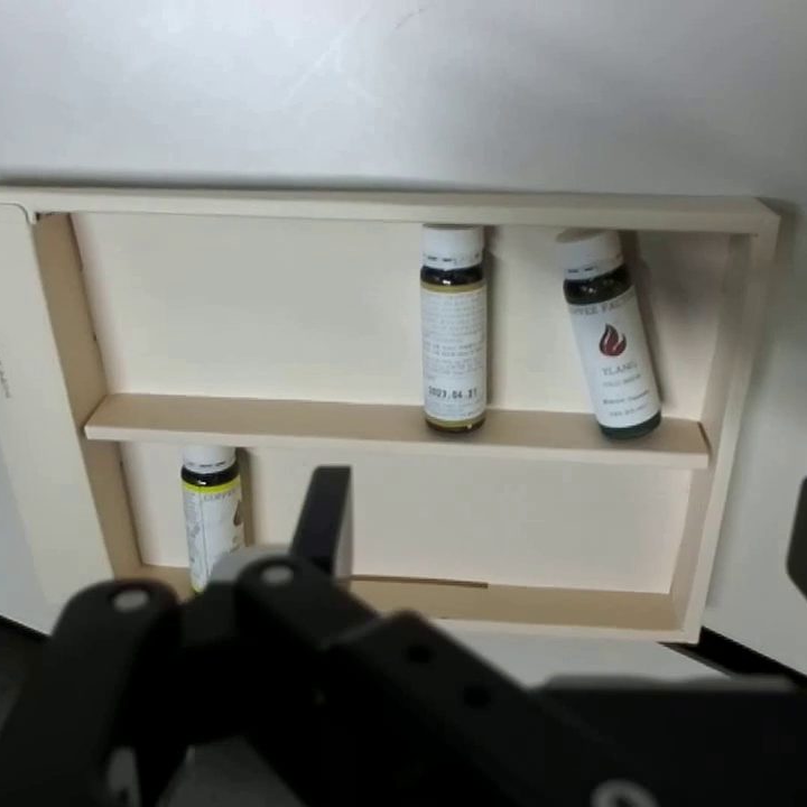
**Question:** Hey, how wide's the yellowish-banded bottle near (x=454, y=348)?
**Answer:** 24 mm

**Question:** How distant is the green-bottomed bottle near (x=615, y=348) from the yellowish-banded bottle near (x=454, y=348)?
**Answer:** 57 mm

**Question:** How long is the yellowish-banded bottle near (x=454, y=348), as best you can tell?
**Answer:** 78 mm

